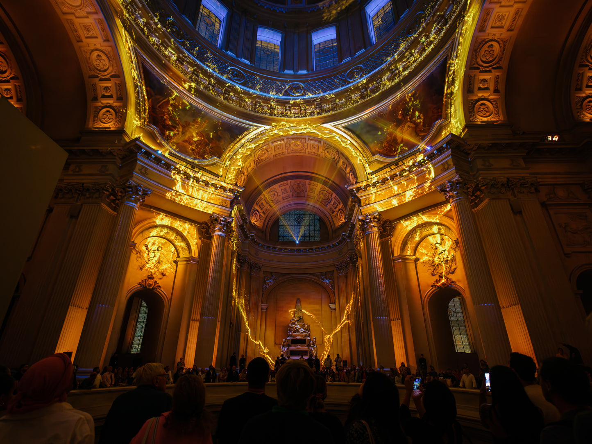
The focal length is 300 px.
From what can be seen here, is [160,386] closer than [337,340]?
Yes

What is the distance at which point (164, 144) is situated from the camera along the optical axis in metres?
13.5

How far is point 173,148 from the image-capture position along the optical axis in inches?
549

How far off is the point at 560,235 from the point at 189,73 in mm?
16952

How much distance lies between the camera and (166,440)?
1.89 metres

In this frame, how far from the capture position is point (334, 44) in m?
20.0

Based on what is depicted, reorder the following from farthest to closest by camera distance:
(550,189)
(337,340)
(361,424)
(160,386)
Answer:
1. (337,340)
2. (550,189)
3. (160,386)
4. (361,424)

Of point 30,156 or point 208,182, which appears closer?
point 30,156

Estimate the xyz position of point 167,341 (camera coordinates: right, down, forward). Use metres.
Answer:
(-5.49, 5.13, 12.86)

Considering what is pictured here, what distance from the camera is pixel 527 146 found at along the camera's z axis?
1110 cm

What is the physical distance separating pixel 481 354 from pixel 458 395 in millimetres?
5307

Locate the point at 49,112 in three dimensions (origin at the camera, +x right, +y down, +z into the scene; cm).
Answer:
(-1014, -450, 1235)

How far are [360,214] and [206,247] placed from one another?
7576 millimetres

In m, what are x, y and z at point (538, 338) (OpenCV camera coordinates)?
(6.88, 3.31, 8.52)

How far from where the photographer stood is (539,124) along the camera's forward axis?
12047 millimetres

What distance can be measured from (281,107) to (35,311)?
46.5 feet

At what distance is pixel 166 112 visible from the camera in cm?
1407

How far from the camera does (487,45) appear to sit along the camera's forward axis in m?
11.8

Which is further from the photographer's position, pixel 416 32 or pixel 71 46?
pixel 416 32

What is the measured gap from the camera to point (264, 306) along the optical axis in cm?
1967

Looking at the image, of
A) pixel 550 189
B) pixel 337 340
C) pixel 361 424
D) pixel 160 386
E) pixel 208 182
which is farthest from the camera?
pixel 337 340

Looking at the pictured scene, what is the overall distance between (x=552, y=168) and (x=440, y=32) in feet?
24.2

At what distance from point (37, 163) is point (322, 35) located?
21.3 metres
